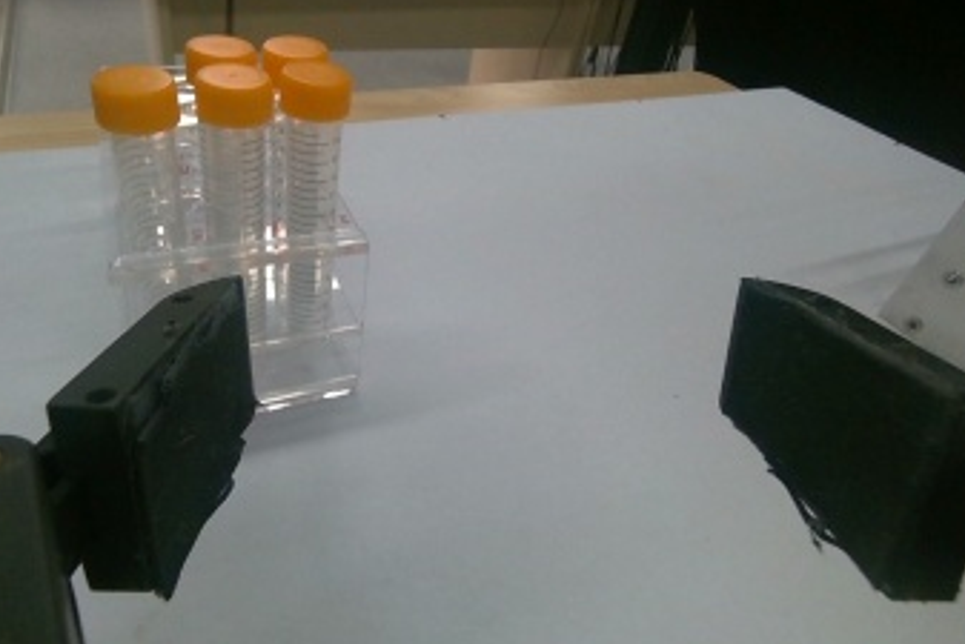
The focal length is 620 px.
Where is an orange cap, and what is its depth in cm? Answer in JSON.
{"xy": [136, 101], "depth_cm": 15.5}
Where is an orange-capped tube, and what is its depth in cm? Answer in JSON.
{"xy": [216, 50], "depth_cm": 18.2}
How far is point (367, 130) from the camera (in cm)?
43.2
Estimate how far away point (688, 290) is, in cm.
33.2
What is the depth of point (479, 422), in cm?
24.3
